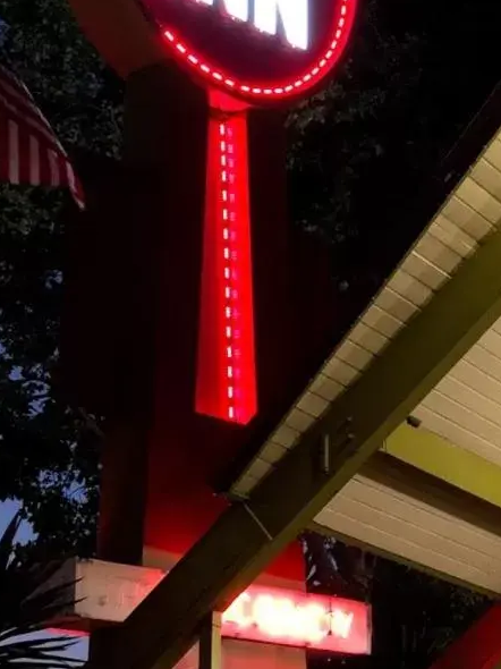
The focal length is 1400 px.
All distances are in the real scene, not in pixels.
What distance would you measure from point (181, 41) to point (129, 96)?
1.15 meters

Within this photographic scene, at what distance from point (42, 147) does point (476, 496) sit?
5.20 meters

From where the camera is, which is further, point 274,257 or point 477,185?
point 274,257

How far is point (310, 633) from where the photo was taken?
49.2ft

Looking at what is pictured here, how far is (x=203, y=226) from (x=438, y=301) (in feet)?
15.1

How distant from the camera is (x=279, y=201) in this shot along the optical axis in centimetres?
1643

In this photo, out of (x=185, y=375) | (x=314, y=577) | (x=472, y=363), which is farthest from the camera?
(x=314, y=577)

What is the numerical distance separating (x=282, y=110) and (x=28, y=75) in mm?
8642

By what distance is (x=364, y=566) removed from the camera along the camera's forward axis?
2208 centimetres

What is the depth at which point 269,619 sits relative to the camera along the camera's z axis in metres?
14.7

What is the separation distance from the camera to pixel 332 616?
1528 centimetres

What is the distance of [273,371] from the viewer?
15702 mm

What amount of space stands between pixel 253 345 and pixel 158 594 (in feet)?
11.3

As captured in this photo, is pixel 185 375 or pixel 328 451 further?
pixel 185 375

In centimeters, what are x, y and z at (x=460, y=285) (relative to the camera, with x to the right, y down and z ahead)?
(165, -39, 1096)

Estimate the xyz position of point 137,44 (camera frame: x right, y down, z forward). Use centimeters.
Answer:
(-124, -318, 1522)

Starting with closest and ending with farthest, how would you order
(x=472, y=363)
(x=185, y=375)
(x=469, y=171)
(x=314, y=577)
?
(x=469, y=171) < (x=472, y=363) < (x=185, y=375) < (x=314, y=577)

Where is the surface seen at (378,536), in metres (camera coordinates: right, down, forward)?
(1.25, 1.98, 13.80)

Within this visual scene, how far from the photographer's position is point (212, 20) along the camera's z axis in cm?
1555

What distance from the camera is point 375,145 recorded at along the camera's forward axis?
2350 cm

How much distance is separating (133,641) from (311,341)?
4848 millimetres

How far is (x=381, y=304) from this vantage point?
10.9m
